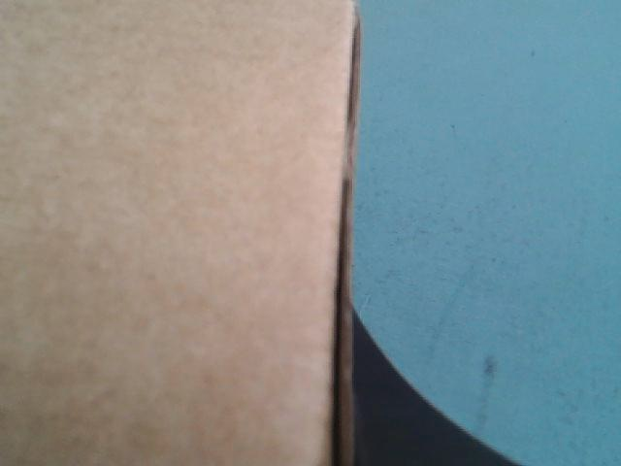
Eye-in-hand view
How far is the point at [495, 438] from me, looking through this camera?
approximately 24.3 cm
Any idea how far the point at [495, 438] is from the point at [420, 438]?
approximately 21.0 cm
the point at [420, 438] or the point at [518, 50] nearer to camera
the point at [420, 438]
farther from camera: the point at [514, 102] than the point at [531, 305]?
yep
Work out how far the point at [597, 374] is from the camera's viewpoint.
approximately 25.9 cm
Estimate depth: the point at [438, 88].
approximately 32.0 cm
